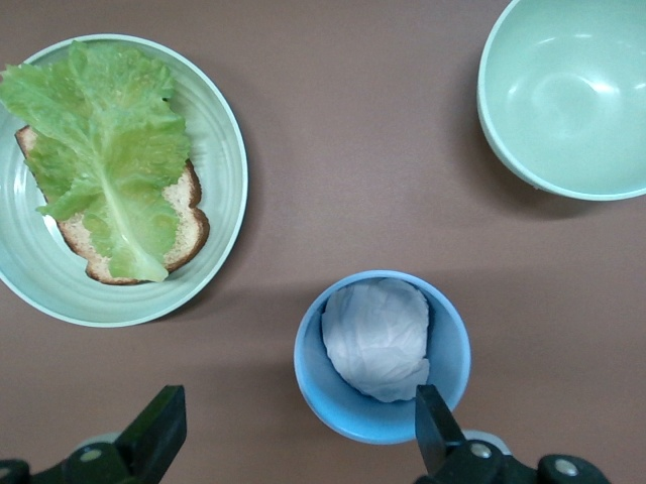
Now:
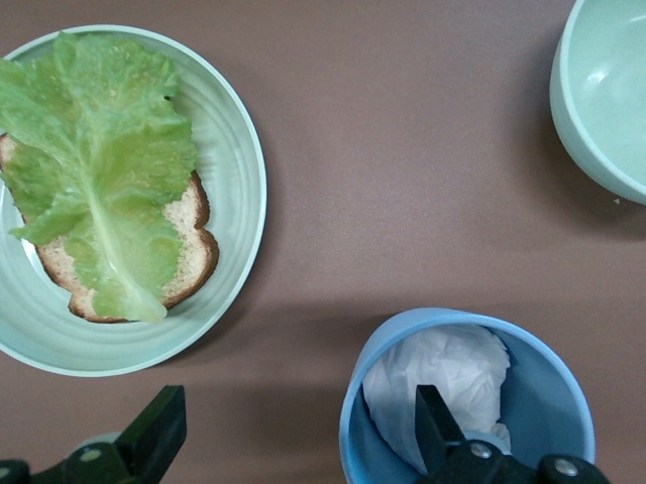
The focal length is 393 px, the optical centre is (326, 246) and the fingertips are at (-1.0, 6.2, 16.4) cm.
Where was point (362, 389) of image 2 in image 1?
[322, 334]
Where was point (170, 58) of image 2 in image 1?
[166, 64]
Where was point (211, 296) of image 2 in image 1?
[203, 263]
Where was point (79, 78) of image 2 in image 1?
[90, 80]
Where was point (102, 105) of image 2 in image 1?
[110, 104]
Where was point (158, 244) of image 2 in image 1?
[160, 220]
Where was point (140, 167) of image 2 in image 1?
[143, 156]
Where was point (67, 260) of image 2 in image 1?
[83, 233]
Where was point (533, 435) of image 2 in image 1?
[442, 362]
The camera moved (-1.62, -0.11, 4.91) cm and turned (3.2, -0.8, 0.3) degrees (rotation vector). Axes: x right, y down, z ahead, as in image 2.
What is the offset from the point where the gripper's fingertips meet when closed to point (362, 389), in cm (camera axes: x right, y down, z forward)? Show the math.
In image 1: (322, 334)
Lens distortion: small
Without the rotation = (322, 334) rotated by (-3.2, 0.8, -0.3) degrees = (328, 357)
Parallax in x = 328 - 362 = -34 px
Pixels from centre = 328 - 326 = 2 px
Depth = (focal length · move right - pixels from centre · move ahead) / parallax = (393 · (-1.62) - 2 · 4.91) / (-34) = (-636.66 - 9.82) / (-34) = -646.48 / (-34) = 19.0 cm
Right of the camera = (x - centre x) · depth / focal length = (362 - 326) · 19.0 / 393 = 1.7 cm
Down from the camera = (y - centre y) · depth / focal length = (389 - 246) · 19.0 / 393 = 6.9 cm
Offset = (right, down, depth) - fingertips = (1.7, 6.9, 19.0) - (-1.0, 6.2, 16.4) = (2.7, 0.7, 2.6) cm
Between the fingers? no
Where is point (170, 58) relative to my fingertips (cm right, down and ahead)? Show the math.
In image 1: (166, 64)
Lens distortion: small
Without the rotation = (166, 64) rotated by (-3.2, 0.8, -0.3) degrees = (175, 92)
Parallax in y = 92 - 58 = 34 px
Pixels from centre = 92 - 246 = -154 px
Depth = (focal length · move down - pixels from centre · move ahead) / parallax = (393 · (-0.11) - (-154) · 4.91) / 34 = (-43.23 - (-756.14)) / 34 = 712.91 / 34 = 21.0 cm
Right of the camera ≈ -8.4 cm
Down from the camera ≈ -10.2 cm
Offset = (right, down, depth) - fingertips = (-8.4, -10.2, 21.0) - (-1.0, 6.2, 16.4) = (-7.4, -16.4, 4.6) cm
Between the fingers? no
